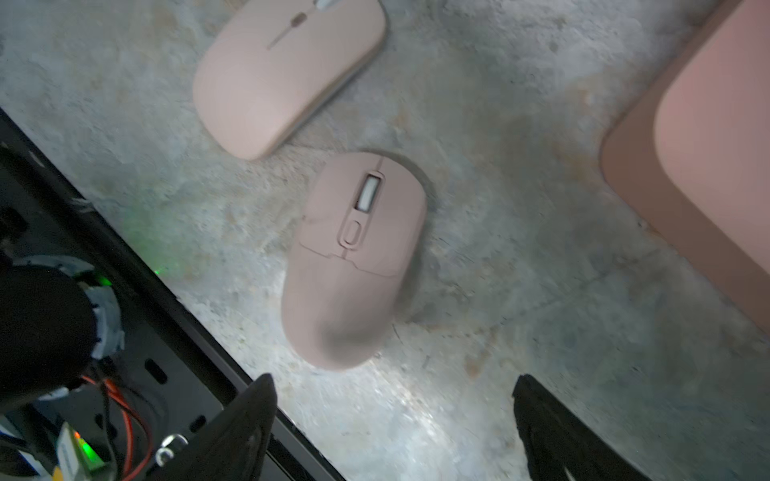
(1) Work out how far the flat pink mouse at (288, 70) is from the camera's viewpoint. Report lengths in cm.
Solution: approximately 13 centimeters
(2) How wide do my fingers need to spread to hold the rounded pink mouse at (354, 258)? Report lengths in cm.
Solution: approximately 6 centimeters
(3) Find the real distance, not the image one, between the rounded pink mouse at (354, 258) and the flat pink mouse at (288, 70). Report lengths in cm.
Solution: approximately 9 centimeters
